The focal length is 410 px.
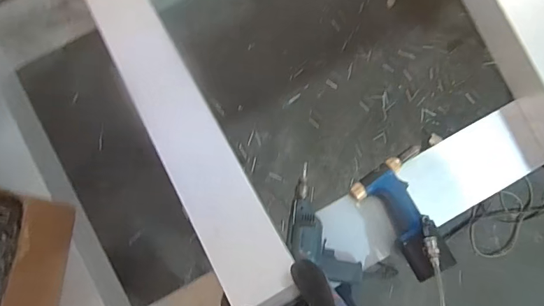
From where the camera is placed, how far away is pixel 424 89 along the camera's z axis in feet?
4.813

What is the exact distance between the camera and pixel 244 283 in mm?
540

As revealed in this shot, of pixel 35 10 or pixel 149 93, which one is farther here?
pixel 35 10

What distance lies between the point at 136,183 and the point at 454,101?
1181mm

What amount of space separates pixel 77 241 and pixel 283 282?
1.403 feet

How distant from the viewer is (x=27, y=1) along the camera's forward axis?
89.8 cm

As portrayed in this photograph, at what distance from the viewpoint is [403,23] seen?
4.921 ft

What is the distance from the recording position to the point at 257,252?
550 mm

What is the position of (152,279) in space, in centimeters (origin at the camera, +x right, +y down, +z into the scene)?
(-40.5, 43.5, 141.1)

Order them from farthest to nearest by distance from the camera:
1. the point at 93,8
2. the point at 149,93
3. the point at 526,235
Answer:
the point at 526,235 > the point at 93,8 > the point at 149,93

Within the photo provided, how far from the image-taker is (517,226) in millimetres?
1367

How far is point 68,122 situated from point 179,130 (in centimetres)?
94.8

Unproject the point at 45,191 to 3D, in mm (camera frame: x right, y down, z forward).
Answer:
(-395, 69, 746)

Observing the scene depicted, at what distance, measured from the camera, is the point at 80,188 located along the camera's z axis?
1.364m

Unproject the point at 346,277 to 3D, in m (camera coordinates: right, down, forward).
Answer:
(0.143, 0.237, 0.755)

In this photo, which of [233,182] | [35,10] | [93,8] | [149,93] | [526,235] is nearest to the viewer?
[233,182]

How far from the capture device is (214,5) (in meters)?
1.490

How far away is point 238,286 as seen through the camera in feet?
1.776

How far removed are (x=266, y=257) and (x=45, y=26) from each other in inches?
28.46

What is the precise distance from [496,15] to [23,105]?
3.146ft

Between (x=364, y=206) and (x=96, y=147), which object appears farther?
(x=96, y=147)

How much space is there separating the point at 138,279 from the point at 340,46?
3.554ft

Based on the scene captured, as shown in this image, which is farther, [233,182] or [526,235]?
[526,235]
